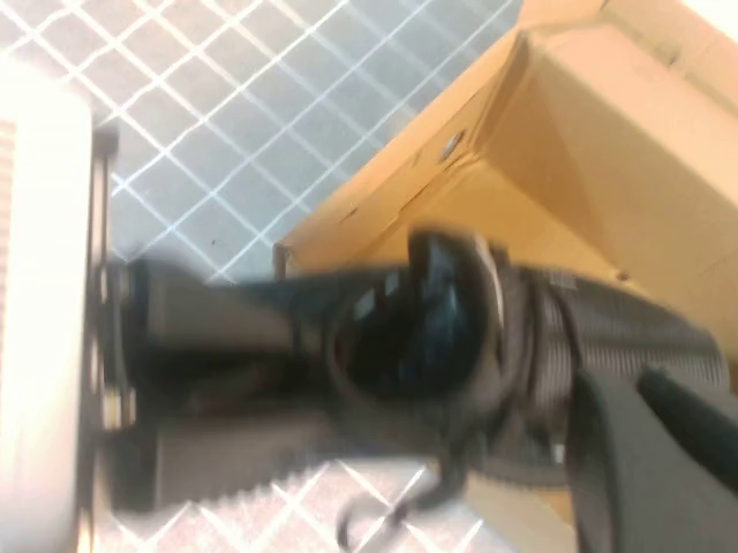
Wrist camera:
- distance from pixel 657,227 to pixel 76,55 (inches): 17
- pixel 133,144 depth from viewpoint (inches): 20
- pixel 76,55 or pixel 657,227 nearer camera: pixel 657,227
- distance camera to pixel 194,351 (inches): 7
